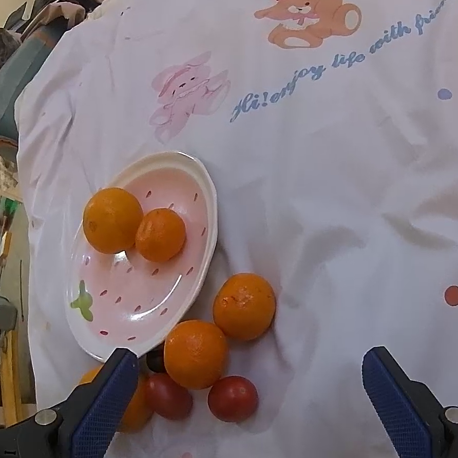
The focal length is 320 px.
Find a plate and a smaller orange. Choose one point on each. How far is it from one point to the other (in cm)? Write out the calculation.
Plate: pixel (127, 301), depth: about 27.9 cm
Smaller orange: pixel (161, 231), depth: about 24.3 cm
Gap in the image plane: about 7.4 cm
Depth gap = 27.9 - 24.3 = 3.6 cm
Distance = sqrt(gap in the image plane^2 + depth gap^2) = sqrt(7.4^2 + 3.6^2) = 8.2 cm
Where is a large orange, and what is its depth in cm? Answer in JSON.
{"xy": [195, 349], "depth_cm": 17.5}
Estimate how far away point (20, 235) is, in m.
1.79
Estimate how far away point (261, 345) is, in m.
0.20
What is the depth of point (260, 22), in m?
0.29
